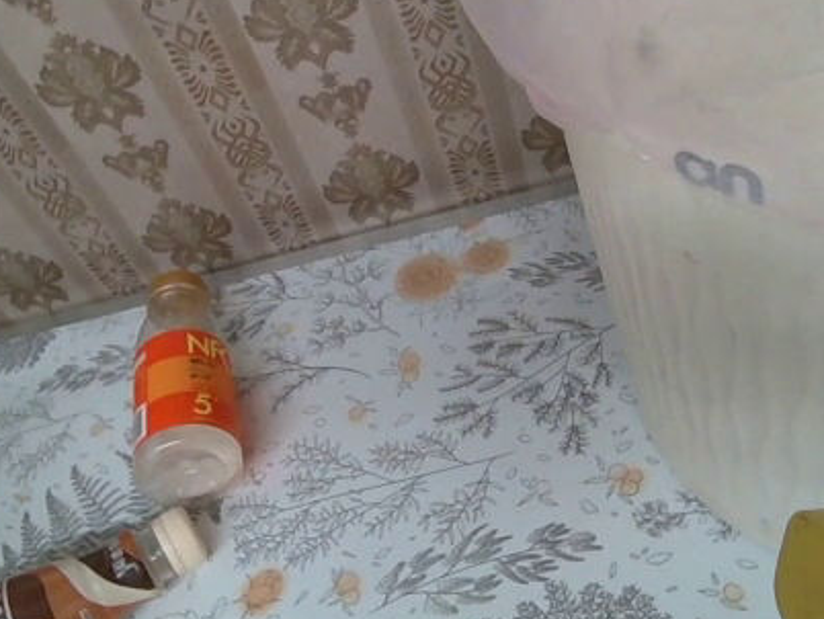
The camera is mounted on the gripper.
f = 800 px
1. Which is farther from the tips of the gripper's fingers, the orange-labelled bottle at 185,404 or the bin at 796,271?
orange-labelled bottle
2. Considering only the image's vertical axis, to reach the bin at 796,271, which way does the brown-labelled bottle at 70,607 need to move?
up
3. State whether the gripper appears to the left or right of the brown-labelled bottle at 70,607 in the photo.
right
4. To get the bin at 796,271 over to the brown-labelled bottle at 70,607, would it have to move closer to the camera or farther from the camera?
farther
